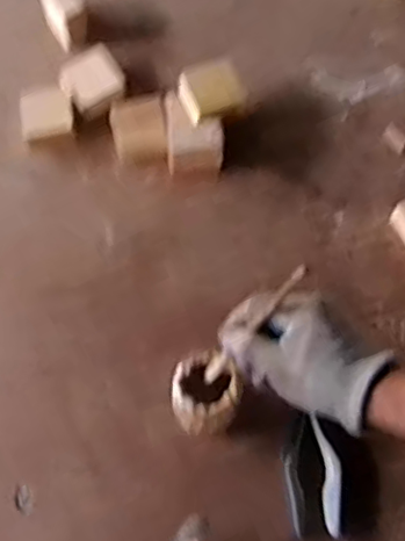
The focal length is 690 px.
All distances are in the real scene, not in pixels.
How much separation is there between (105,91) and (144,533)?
509 millimetres

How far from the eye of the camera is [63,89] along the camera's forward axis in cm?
84.9

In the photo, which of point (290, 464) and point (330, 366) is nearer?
point (330, 366)

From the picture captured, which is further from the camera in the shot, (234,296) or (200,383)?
(234,296)

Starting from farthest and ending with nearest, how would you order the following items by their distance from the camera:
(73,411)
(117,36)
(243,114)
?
(117,36)
(243,114)
(73,411)

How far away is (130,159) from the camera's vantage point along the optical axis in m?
0.813

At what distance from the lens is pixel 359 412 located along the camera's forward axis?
0.516m

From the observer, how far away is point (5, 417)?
28.52 inches

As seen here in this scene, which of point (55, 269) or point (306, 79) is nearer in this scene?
point (55, 269)

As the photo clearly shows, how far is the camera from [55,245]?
31.50 inches

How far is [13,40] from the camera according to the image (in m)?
0.908

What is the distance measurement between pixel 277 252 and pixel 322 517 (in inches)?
11.63

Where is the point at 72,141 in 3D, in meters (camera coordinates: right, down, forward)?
(-0.160, -0.156, 0.848)

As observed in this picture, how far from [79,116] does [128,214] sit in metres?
0.137

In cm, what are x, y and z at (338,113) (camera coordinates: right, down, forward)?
(16.5, -19.1, 87.7)

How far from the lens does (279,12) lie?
923 mm

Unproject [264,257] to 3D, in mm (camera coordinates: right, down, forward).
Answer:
(70, -14, 804)

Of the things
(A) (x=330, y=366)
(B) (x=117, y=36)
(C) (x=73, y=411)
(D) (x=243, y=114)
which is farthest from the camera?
(B) (x=117, y=36)

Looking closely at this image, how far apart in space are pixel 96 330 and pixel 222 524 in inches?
9.83

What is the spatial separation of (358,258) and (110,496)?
1.251 feet

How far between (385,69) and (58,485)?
62.9 cm

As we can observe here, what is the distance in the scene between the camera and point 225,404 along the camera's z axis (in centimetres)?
64.4

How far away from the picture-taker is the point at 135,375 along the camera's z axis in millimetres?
751
